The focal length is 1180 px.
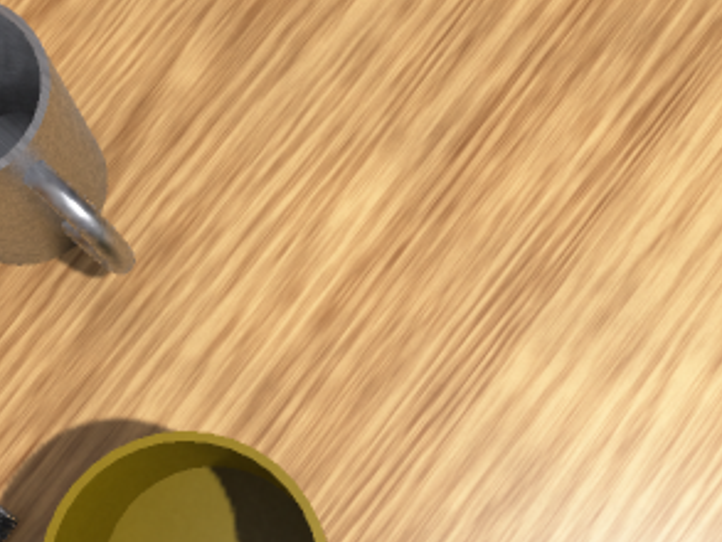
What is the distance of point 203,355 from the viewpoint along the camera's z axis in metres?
0.437

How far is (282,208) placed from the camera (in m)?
0.452

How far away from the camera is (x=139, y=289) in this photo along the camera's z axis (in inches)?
17.45

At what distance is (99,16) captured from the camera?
472 mm

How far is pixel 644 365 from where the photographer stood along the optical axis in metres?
0.438

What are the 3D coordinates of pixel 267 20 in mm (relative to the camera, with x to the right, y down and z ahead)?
(-38, -99, 472)

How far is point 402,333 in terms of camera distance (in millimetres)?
440

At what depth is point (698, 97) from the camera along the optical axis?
465mm

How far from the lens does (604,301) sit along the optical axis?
44.4cm

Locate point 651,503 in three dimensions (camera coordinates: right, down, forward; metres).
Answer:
(0.102, 0.083, 0.426)

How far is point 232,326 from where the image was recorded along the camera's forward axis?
0.440 meters

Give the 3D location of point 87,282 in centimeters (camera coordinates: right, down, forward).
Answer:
(-10.5, 0.4, 44.4)
